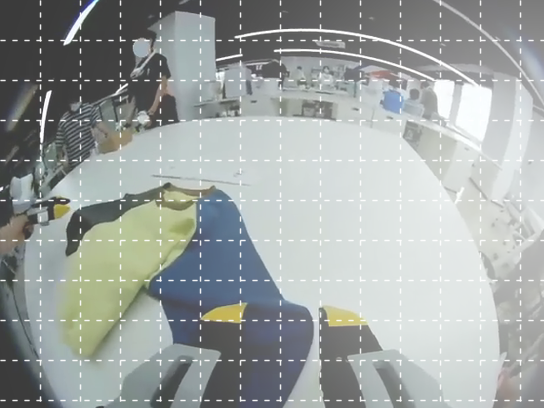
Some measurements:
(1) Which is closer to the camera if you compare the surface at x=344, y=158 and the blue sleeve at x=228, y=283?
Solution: The blue sleeve at x=228, y=283
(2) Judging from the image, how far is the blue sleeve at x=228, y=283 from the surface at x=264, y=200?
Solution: 15.6 cm
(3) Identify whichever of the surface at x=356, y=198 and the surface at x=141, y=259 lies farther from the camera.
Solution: The surface at x=356, y=198
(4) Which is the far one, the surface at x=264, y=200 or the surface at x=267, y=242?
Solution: The surface at x=264, y=200
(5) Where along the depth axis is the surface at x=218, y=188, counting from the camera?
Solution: 33.8 cm
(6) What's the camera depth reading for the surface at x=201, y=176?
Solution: 38.2 cm
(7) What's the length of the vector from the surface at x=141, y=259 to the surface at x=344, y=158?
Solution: 46.2 cm
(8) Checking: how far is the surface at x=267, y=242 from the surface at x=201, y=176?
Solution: 23.6 cm
